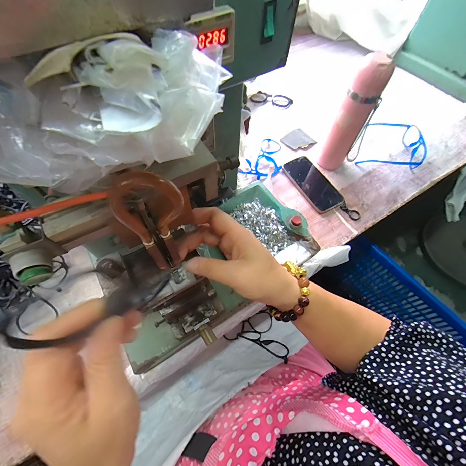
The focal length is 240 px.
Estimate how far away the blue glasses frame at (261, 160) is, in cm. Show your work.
Opposite edges: (238, 168), (281, 168)
Real size parallel to the image plane ≈ 10.9 cm
Apparent size = 281 − 238 = 43 px
Distance = focal length × real size ÷ apparent size = 240 × 10.9 ÷ 43 = 60.8 cm
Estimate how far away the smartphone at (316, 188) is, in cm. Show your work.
Opposite edges: (292, 160), (333, 208)
Real size parallel to the image plane ≈ 15.3 cm
Apparent size = √((333 − 292)² + (208 − 160)²) = 63 px
Distance = focal length × real size ÷ apparent size = 240 × 15.3 ÷ 63 = 58.3 cm
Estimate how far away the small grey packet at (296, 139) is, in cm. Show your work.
Opposite edges: (280, 140), (316, 143)
Real size parallel to the image plane ≈ 9.8 cm
Apparent size = √((316 − 280)² + (143 − 140)²) = 36 px
Distance = focal length × real size ÷ apparent size = 240 × 9.8 ÷ 36 = 65.3 cm
